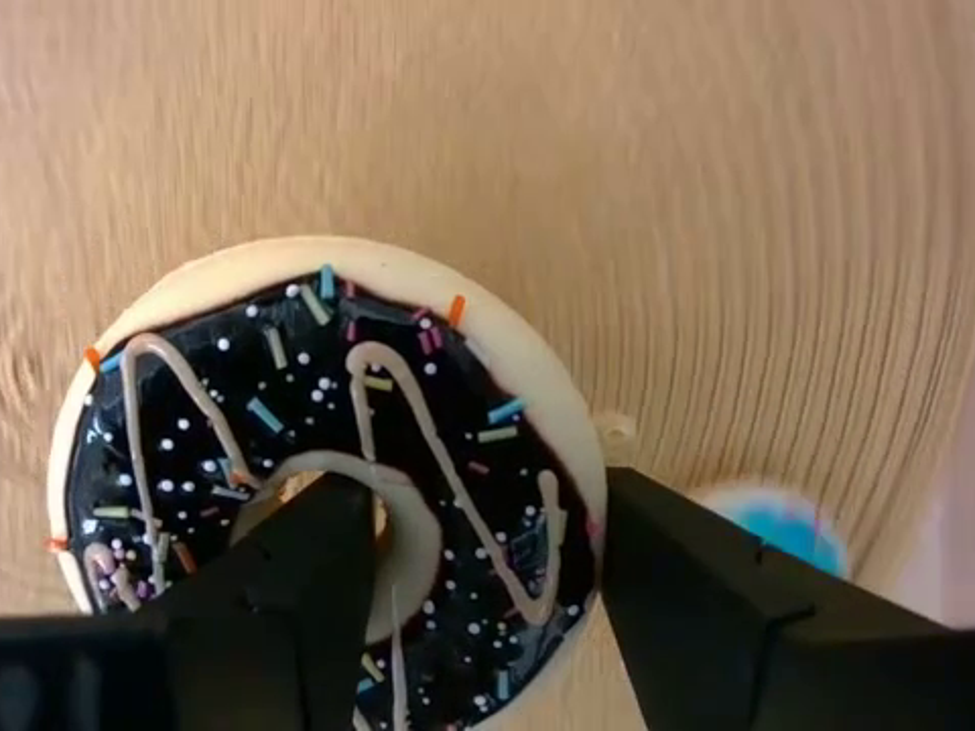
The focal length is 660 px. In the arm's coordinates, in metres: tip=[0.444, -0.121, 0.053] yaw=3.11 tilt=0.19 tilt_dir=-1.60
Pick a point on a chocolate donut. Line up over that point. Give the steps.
Chocolate donut: pixel (305, 372)
Going straight down, the gripper lands at: (490, 486)
Offset right in the image ≈ -0.026 m
Offset up in the image ≈ 0.024 m
Image right, in the arm's axes = (cos(yaw), sin(yaw)) = (cos(3.11), sin(3.11)) = (-1.000, 0.032)
Image up, in the arm's axes = (-sin(yaw), cos(yaw)) = (-0.032, -1.000)
Move = offset right · image right + offset up · image up = -0.026 · (-1.000, 0.032) + 0.024 · (-0.032, -1.000) = (0.025, -0.025) m
New position = tip + move = (0.444, -0.121) + (0.025, -0.025) = (0.469, -0.146) m
Distance to move = √(0.025² + (-0.025)²) = 0.035 m
Lined up before the move (within 0.02 m)? 0.035 ≥ 0.02, so no
